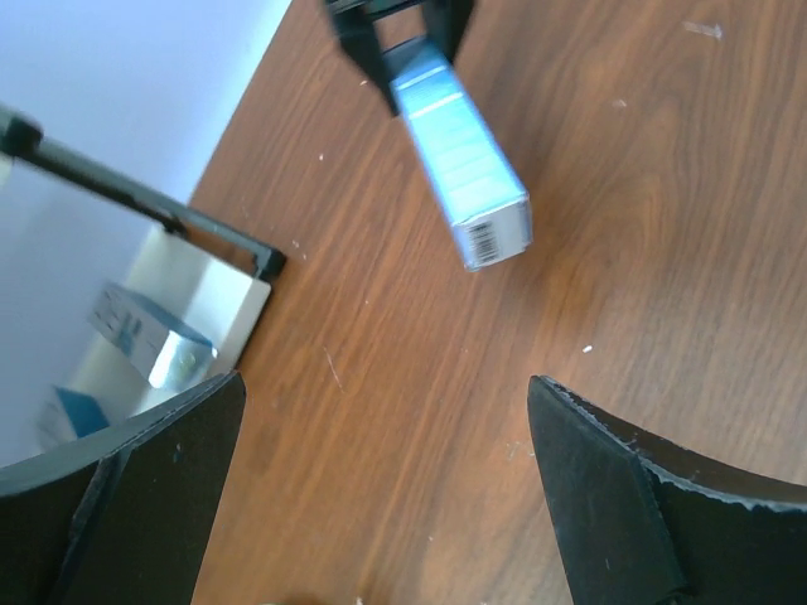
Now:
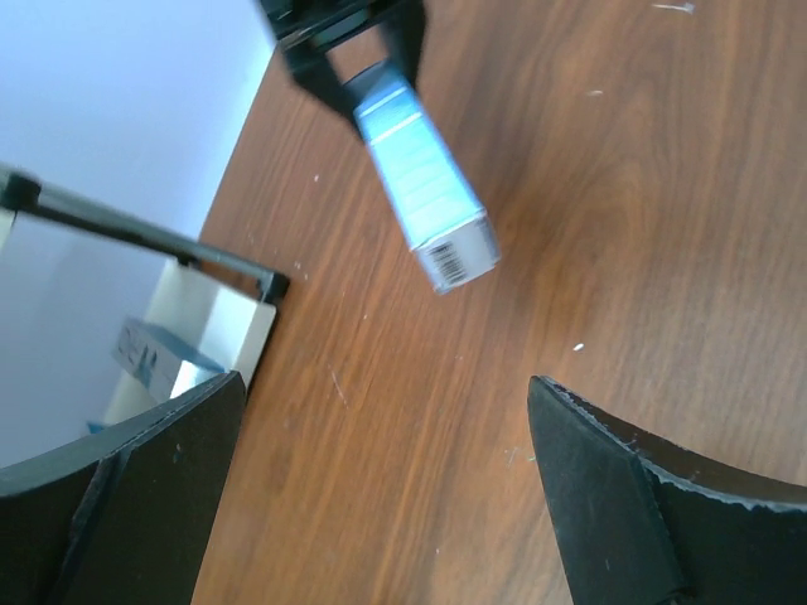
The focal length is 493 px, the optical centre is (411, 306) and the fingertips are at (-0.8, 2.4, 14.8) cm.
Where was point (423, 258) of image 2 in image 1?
[461, 235]
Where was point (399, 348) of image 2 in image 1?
[401, 336]
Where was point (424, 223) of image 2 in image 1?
[465, 201]
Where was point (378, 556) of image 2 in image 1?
[368, 541]
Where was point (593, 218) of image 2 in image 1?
[610, 225]
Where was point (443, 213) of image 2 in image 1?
[485, 193]
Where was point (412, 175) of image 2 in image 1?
[453, 153]
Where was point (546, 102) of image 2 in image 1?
[570, 106]
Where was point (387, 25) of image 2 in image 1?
[436, 3]
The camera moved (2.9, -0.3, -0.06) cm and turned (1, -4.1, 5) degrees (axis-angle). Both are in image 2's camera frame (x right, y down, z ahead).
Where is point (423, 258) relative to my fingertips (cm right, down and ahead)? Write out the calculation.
In image 1: (461, 235)
Lens distortion: small
Corrected for the turn = (461, 235) rotated by (-1, 4.1, -5) degrees = (491, 237)
Parallax in x = 491 − 423 = 68 px
Pixels from centre = 491 − 411 = 80 px
Depth = (focal length × move right − pixels from centre × move ahead) / parallax = (493 × 2.9 − 80 × (-0.06)) / 68 = (1429.7 − (-4.8)) / 68 = 1434.5 / 68 = 21.1 cm
Right of the camera = (x − centre x) × depth / focal length = (423 − 411) × 21.1 / 493 = 0.5 cm
Down from the camera = (y − centre y) × depth / focal length = (258 − 306) × 21.1 / 493 = -2.1 cm
From the fingertips = (right, down, depth) − fingertips = (0.5, -2.1, 21.1) − (-0.8, 2.4, 14.8) = (1.3, -4.5, 6.3) cm
Between the fingers? no
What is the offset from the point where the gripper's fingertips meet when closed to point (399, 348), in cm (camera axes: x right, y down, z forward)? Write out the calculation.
In image 1: (401, 336)
Lens distortion: small
Corrected for the turn = (401, 336) rotated by (-1, 4.1, -5) degrees = (439, 344)
Parallax in x = 439 − 399 = 40 px
Pixels from centre = 439 − 411 = 28 px
Depth = (focal length × move right − pixels from centre × move ahead) / parallax = (493 × 2.9 − 28 × (-0.06)) / 40 = (1429.7 − (-1.68)) / 40 = 1431.38 / 40 = 35.8 cm
Right of the camera = (x − centre x) × depth / focal length = (399 − 411) × 35.8 / 493 = -0.9 cm
Down from the camera = (y − centre y) × depth / focal length = (348 − 306) × 35.8 / 493 = 3.0 cm
From the fingertips = (right, down, depth) − fingertips = (-0.9, 3.0, 35.8) − (-0.8, 2.4, 14.8) = (-0.1, 0.6, 21.0) cm
Between the fingers? no
